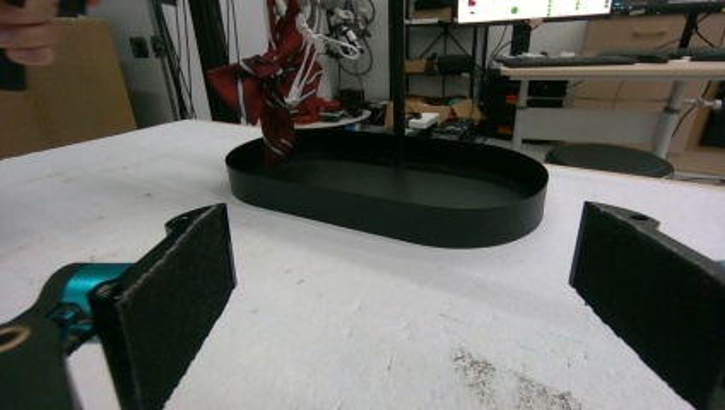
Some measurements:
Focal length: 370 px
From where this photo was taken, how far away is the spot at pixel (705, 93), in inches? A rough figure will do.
roughly 74 in
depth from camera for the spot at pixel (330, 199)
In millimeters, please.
roughly 276 mm
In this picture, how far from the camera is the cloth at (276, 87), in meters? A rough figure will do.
roughly 0.35 m
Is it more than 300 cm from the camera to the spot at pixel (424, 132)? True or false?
false
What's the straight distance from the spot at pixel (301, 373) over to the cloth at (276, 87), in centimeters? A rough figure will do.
roughly 27 cm
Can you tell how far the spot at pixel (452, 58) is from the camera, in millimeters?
roughly 2807 mm
